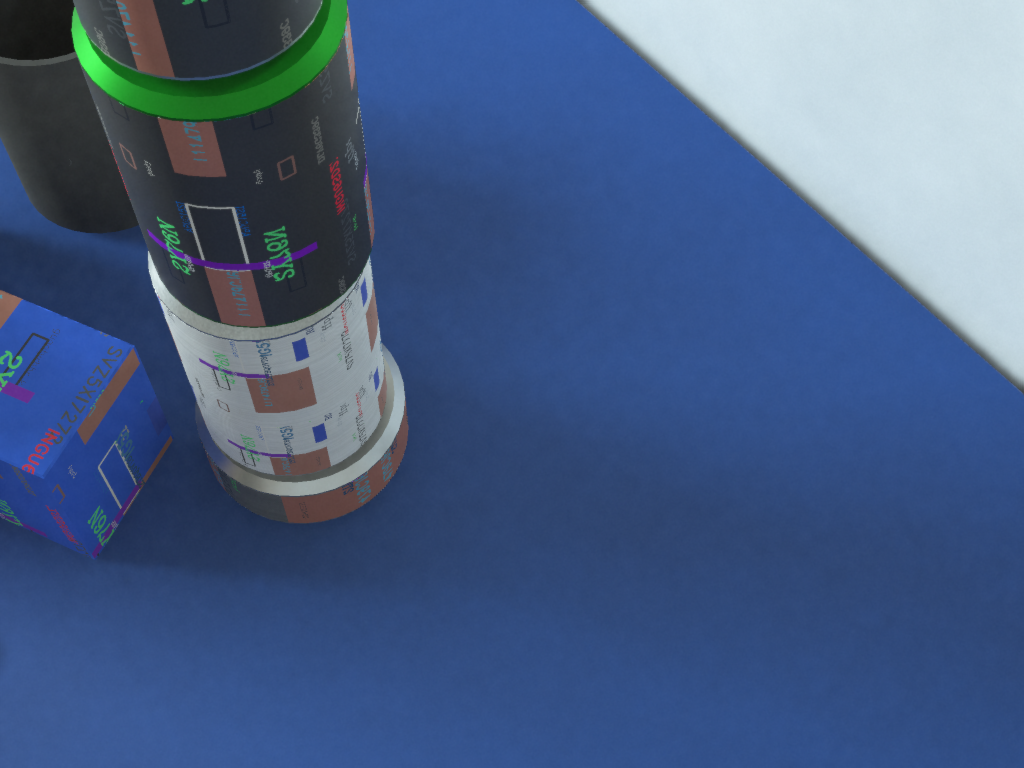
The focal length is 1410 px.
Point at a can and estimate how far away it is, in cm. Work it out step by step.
Position in the image: (246, 175)
Edge pixels: (121, 173), (364, 144)
Span in pixels = √((364 − 121)² + (173 − 144)²) = 245 px
Actual span ≈ 7.1 cm
Distance from the camera = focal length × actual span / span in pixels = 1410 × 7.1 / 245 = 40.9 cm
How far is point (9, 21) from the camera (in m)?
0.618
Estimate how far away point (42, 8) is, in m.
0.626
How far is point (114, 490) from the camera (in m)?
0.563
